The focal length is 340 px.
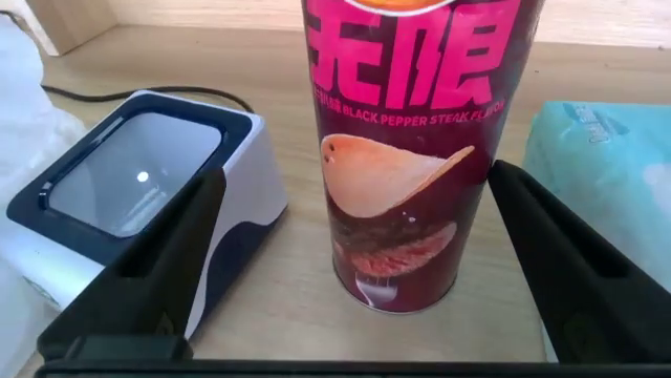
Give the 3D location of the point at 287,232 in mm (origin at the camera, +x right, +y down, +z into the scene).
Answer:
(-28, 27, 213)

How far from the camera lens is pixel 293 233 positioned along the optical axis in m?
0.212

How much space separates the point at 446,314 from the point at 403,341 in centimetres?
2.7

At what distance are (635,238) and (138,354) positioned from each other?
0.548 feet

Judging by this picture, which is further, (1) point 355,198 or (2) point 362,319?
(2) point 362,319

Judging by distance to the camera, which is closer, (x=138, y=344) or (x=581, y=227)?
(x=138, y=344)

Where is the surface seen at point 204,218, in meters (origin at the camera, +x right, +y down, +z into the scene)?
(-0.038, 0.009, 0.101)

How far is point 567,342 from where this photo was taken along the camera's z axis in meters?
0.082

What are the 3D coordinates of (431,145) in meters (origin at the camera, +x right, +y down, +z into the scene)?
(0.027, -0.012, 0.096)

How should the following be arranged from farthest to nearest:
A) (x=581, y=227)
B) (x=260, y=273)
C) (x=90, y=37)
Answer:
(x=90, y=37) > (x=260, y=273) > (x=581, y=227)

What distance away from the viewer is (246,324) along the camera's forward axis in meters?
0.171

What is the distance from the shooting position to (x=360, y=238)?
0.440ft

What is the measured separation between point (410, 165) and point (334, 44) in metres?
0.040

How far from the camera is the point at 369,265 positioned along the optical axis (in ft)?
0.474

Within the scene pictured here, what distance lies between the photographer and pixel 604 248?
3.21 inches

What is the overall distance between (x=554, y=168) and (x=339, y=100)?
0.140m

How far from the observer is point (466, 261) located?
192mm

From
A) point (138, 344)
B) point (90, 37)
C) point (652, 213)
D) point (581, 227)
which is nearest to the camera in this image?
point (138, 344)

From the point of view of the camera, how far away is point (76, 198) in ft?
0.491

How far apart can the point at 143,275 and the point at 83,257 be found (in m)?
0.063

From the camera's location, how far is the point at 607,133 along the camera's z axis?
0.541 ft

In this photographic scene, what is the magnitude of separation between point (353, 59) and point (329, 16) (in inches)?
0.45

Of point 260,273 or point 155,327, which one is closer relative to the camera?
point 155,327
